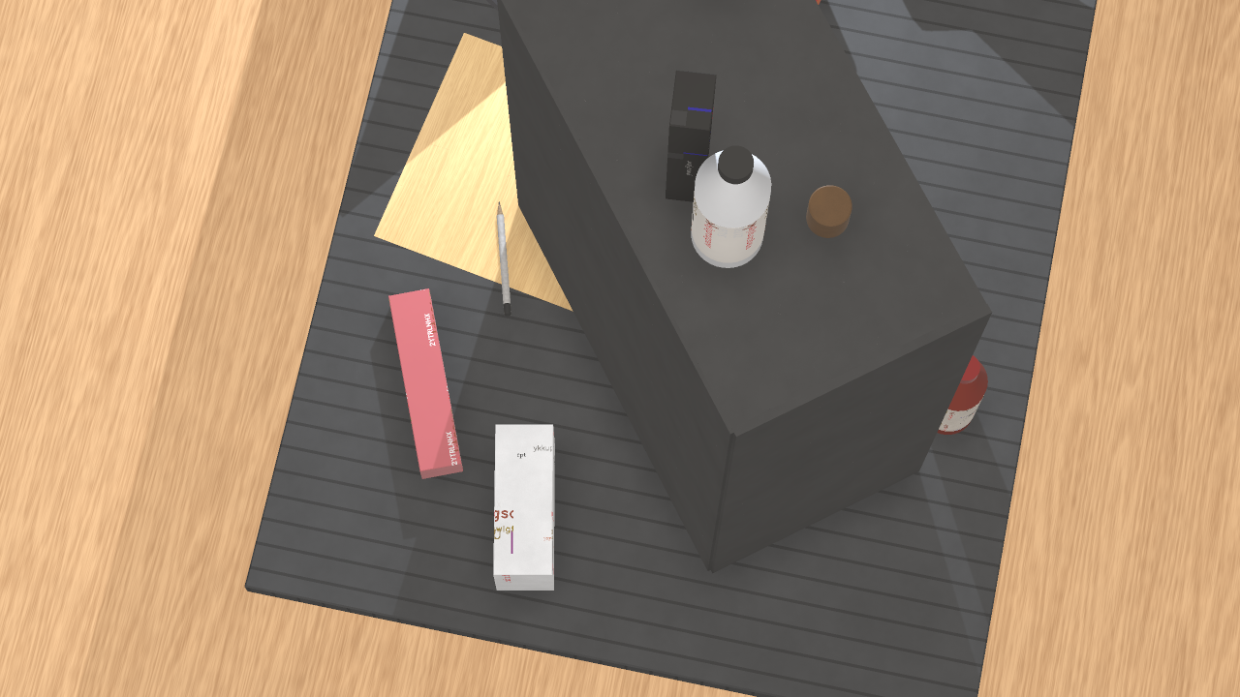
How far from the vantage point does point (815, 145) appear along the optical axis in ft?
8.05

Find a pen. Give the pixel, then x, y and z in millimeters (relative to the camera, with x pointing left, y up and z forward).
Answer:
(504,262), at (132, 97, 3047)

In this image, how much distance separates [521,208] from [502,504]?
37.1 centimetres

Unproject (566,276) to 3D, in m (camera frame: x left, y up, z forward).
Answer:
(0.059, 0.080, 2.957)

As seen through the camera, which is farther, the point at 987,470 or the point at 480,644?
the point at 480,644

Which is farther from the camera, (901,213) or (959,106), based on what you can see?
(959,106)

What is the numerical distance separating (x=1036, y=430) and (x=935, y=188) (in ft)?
2.65

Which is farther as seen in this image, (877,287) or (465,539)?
(465,539)

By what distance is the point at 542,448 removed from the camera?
290.4cm

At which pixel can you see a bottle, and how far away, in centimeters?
[730, 207], 228.6 centimeters

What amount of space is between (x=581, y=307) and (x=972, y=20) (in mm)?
598

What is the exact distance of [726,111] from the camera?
2.46m

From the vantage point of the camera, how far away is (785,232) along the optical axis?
2.43 meters

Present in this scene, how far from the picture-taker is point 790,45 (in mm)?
2482

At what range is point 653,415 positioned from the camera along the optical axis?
280.0 cm

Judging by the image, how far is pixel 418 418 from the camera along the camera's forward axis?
296.5 centimetres

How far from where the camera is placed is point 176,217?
3.88 meters

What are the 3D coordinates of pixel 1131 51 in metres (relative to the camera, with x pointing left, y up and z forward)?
(-0.754, 0.438, 3.959)

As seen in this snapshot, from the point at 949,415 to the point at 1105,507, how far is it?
2.996 ft
